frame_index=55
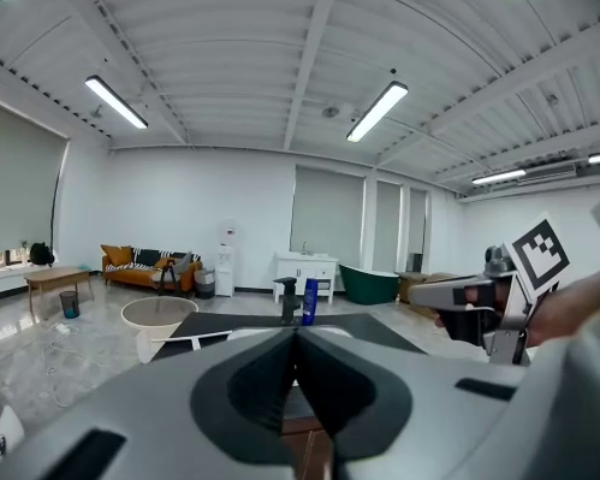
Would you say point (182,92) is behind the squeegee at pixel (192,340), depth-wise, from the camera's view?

yes

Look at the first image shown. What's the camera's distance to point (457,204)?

13.4 feet

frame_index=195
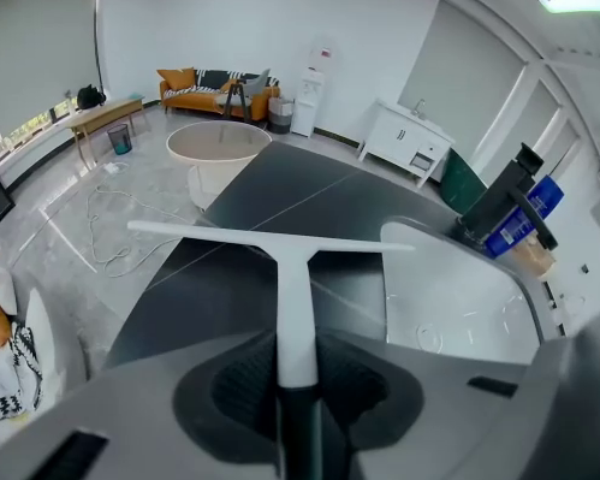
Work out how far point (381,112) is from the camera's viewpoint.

5.6 feet

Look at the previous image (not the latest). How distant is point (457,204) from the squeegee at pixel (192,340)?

19.9 feet

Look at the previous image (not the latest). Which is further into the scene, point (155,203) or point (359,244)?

point (359,244)

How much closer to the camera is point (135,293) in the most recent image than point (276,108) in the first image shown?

4.8 feet

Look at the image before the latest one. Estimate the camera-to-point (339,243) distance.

11.7 feet

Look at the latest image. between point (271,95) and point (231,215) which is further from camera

point (271,95)

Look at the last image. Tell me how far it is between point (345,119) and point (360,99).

1.1 feet

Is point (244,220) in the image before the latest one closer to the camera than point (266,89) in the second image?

no

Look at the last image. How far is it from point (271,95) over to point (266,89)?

0.4 feet

